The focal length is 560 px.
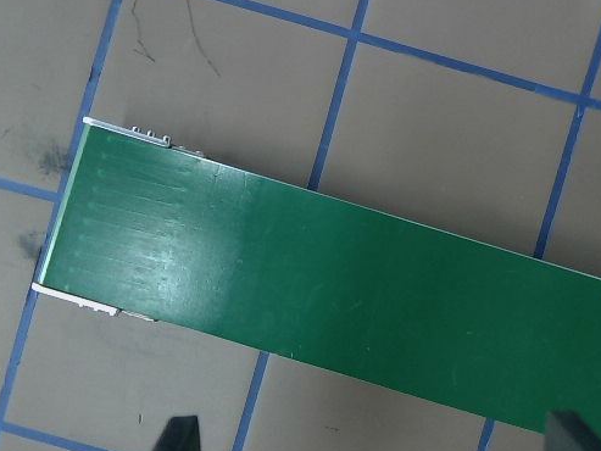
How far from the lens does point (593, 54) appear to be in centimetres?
56.3

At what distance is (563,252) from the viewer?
22.30 inches

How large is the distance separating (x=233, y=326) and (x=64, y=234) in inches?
6.74

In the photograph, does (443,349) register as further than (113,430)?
No

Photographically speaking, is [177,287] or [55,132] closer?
[177,287]

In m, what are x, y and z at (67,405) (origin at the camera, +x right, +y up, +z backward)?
(-0.236, -0.182, -0.584)

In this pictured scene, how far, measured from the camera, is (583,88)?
1.850ft

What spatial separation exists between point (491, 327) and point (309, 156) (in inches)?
9.50

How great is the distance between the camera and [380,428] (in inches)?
22.60

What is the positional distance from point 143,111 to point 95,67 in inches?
2.58

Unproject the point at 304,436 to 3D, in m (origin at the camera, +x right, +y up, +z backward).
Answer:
(0.004, -0.215, -0.577)

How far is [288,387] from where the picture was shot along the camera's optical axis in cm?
57.7

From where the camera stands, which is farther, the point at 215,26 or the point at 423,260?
the point at 215,26

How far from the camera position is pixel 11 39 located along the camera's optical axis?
582mm

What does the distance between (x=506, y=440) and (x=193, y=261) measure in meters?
0.365

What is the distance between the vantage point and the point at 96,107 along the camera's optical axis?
22.85 inches

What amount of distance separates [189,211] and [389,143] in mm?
212

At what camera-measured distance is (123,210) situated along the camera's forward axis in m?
0.510

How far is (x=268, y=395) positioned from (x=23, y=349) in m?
0.252

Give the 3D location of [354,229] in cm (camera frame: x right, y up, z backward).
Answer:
(4.8, -0.4, -50.3)

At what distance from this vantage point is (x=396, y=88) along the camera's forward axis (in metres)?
0.570
